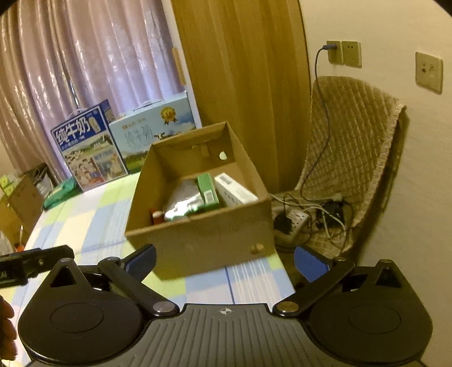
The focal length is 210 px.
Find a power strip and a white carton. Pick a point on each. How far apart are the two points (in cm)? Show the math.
Power strip: at (294, 223), depth ≈ 77.4 cm
White carton: at (234, 193), depth ≈ 38.9 cm
Gap in the image plane ≈ 26.9 cm
Depth gap = 77.4 - 38.9 = 38.5 cm
Distance = √(gap in the image plane² + depth gap²) = √(26.9² + 38.5²) = 47.0 cm
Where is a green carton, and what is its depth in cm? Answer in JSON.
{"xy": [208, 190], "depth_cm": 43.8}
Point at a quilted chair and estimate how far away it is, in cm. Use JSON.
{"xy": [353, 146], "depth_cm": 58.4}
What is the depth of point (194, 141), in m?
0.548
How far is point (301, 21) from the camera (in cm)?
60.6
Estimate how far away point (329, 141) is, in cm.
70.8
